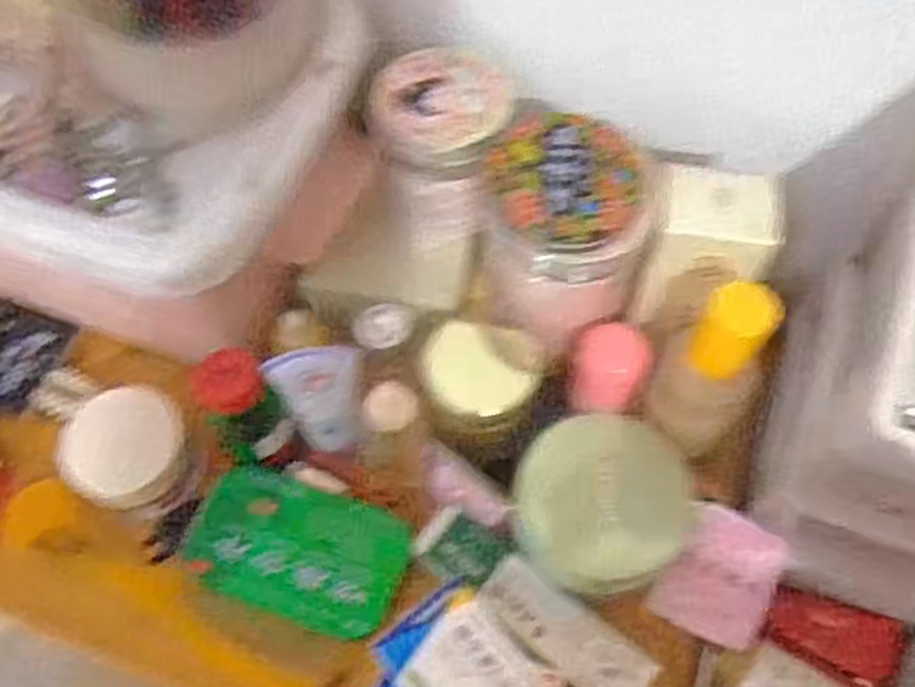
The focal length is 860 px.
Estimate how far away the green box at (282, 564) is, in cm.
45.3
